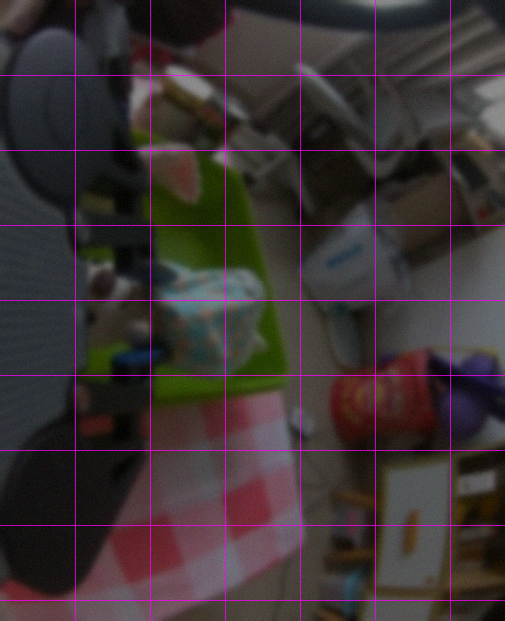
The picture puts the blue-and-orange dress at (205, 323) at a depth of 0.120 m.
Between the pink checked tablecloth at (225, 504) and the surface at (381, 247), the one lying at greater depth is the surface at (381, 247).
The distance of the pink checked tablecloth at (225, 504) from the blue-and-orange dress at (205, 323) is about 0.209 m.
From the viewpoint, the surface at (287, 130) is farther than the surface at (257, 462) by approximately 1.117 m.
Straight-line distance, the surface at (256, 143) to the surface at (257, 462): 1.270 m.
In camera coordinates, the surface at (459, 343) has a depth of 0.820 m.
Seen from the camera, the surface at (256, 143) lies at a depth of 1.147 m.
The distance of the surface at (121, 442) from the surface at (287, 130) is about 1.732 m.
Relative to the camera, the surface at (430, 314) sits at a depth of 0.969 m.
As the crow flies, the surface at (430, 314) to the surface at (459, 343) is 0.186 m.
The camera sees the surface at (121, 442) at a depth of 0.075 m.
